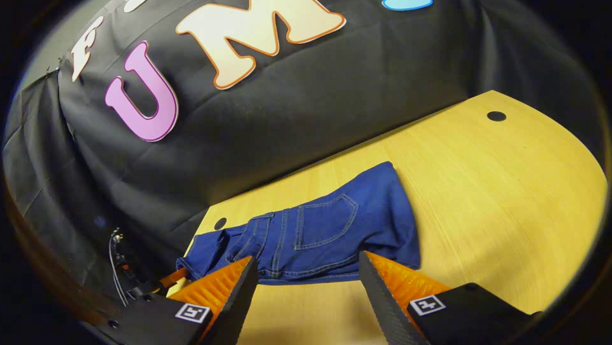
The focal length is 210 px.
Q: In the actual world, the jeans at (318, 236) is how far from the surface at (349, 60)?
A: 0.428 m.
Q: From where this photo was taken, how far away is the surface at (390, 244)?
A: 0.232 m.
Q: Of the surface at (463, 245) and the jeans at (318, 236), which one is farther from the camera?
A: The jeans at (318, 236).
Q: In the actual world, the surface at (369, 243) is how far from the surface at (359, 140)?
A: 0.355 m.
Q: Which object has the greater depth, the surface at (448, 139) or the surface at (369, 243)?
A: The surface at (448, 139).
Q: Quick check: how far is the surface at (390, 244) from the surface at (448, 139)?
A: 0.346 m.
